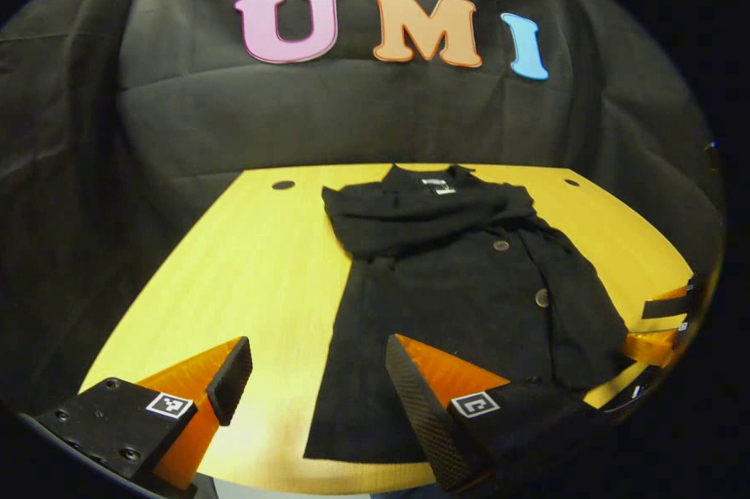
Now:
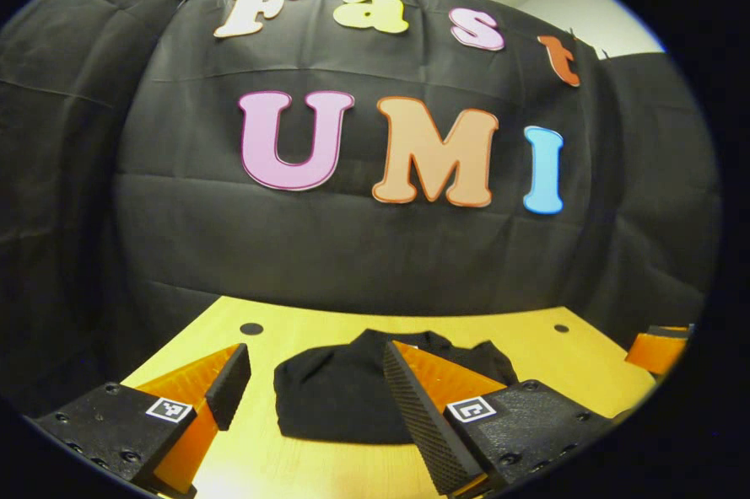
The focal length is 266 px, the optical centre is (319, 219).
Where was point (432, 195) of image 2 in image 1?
[427, 55]
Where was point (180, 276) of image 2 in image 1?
[200, 163]
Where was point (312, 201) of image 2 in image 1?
[319, 68]
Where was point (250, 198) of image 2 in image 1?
[258, 76]
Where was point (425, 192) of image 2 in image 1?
[421, 52]
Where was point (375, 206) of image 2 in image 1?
[377, 66]
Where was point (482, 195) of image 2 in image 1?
[472, 58]
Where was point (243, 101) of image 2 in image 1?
[238, 4]
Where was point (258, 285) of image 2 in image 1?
[281, 154]
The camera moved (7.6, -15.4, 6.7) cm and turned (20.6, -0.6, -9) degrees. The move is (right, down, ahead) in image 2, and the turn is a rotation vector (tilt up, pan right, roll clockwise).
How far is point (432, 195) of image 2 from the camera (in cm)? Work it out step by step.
In image 1: (427, 55)
Lens distortion: too large to triangulate
Estimated depth ~ 61.4 cm
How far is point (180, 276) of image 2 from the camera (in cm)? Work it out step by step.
In image 1: (200, 163)
Lens distortion: too large to triangulate
Estimated depth ~ 68.3 cm
